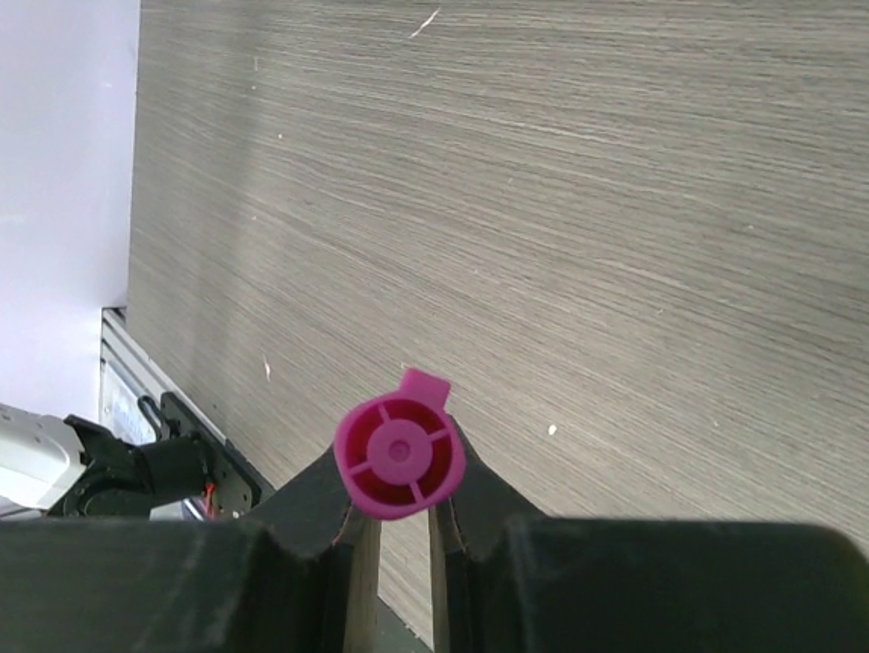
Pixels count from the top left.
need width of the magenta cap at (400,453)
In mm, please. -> 18 mm
